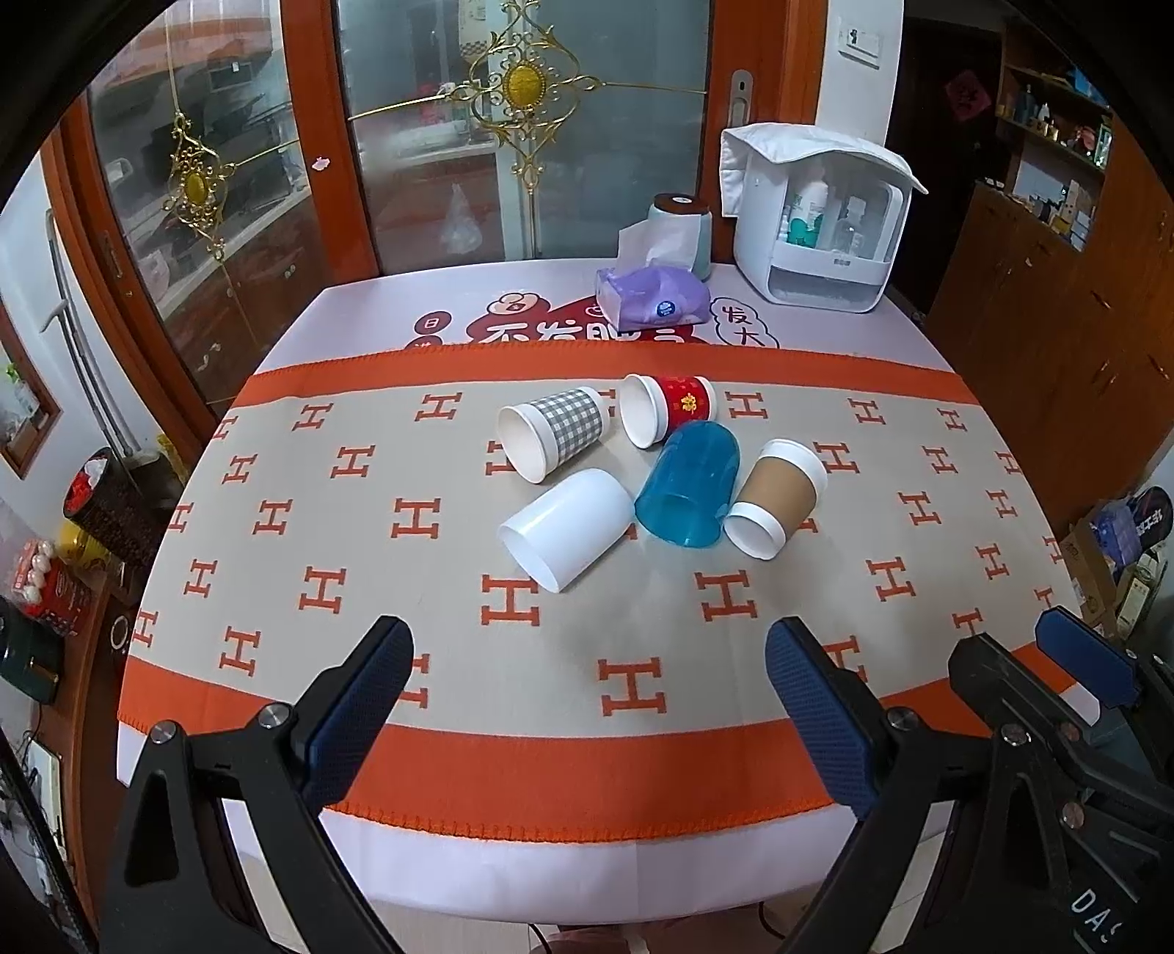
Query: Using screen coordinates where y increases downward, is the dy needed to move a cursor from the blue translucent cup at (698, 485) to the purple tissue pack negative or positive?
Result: negative
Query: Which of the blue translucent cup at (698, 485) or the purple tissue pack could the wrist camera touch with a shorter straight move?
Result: the blue translucent cup
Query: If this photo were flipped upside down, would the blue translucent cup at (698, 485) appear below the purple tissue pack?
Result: no
